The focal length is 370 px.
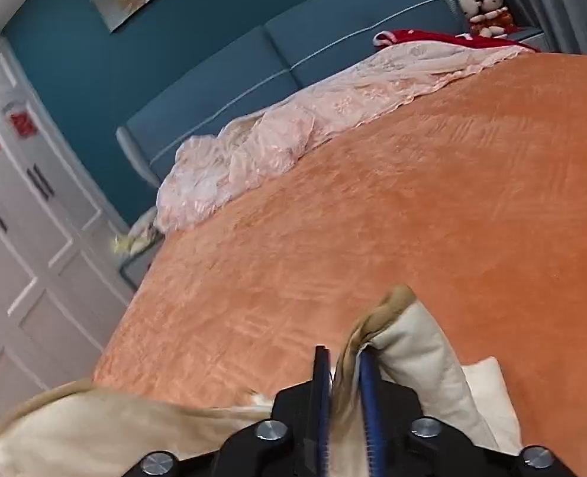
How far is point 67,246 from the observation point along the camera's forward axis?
1.676 meters

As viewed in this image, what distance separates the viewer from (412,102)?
1232 millimetres

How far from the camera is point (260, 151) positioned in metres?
1.415

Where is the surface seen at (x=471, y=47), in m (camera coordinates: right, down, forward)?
(0.694, -0.803, 1.222)

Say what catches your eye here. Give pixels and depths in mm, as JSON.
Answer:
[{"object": "pink quilt", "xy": [313, 125], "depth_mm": 1356}]

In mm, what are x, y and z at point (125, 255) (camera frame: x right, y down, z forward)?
(-996, 81, 1999)

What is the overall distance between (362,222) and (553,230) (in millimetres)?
355

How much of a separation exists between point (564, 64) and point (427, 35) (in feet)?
2.423

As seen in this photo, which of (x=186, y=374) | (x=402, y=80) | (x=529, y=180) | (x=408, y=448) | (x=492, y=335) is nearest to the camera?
(x=408, y=448)

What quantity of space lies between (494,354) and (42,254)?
1.864 meters

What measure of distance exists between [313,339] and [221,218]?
91.2 cm

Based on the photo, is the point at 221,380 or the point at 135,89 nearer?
the point at 221,380

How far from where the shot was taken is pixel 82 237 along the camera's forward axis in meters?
1.821

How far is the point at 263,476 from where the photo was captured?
0.214 feet

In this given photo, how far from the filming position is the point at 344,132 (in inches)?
52.34

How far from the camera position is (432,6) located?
1.472 m

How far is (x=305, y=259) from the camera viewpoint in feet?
2.214

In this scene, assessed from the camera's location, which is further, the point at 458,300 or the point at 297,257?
the point at 297,257
